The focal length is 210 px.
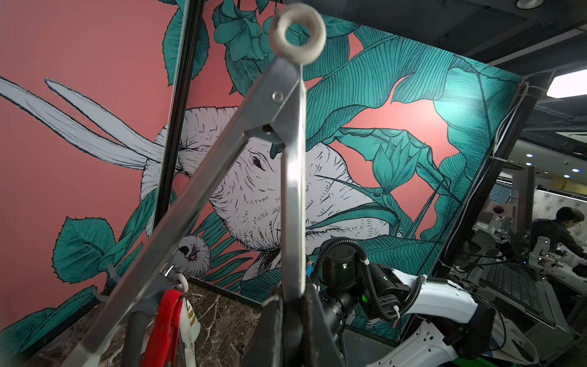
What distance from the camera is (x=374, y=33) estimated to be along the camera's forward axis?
23.64 inches

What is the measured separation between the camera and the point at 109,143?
1.796ft

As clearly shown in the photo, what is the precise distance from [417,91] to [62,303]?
1138 millimetres

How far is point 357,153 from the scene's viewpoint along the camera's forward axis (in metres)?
0.674

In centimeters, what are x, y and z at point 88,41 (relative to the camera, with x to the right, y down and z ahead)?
(-42.4, -27.0, 43.3)

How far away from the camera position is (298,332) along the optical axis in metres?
0.076

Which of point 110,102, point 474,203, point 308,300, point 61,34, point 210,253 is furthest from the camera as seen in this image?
point 210,253

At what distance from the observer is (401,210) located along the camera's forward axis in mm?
698

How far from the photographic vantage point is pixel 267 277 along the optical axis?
2.660ft

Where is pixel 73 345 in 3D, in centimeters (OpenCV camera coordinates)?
(-51.7, 37.8, 49.4)

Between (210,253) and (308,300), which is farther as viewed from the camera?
(210,253)

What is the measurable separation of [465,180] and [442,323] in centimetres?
42.8

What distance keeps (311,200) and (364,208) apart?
0.604ft

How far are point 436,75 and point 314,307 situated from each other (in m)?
0.759

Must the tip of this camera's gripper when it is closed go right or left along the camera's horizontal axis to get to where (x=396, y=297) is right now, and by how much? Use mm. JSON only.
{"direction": "right", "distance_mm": 187}

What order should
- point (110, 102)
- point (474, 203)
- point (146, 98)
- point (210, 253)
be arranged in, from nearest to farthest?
point (110, 102) → point (146, 98) → point (474, 203) → point (210, 253)

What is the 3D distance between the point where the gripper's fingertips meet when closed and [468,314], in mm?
511

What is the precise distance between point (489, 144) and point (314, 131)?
0.535 m

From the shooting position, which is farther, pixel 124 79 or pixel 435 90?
pixel 435 90

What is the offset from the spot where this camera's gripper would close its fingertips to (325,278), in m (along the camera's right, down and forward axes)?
(0.062, 0.110, 0.255)

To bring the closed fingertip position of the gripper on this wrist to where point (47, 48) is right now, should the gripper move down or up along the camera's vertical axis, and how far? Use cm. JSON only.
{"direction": "up", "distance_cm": 27.5}

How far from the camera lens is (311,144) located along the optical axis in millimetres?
687

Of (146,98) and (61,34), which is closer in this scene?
(61,34)

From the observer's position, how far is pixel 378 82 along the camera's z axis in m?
0.626

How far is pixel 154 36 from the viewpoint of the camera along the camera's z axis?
1.874 ft

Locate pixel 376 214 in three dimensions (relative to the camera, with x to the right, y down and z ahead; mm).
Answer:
(304, 117, 708)

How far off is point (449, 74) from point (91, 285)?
3.989ft
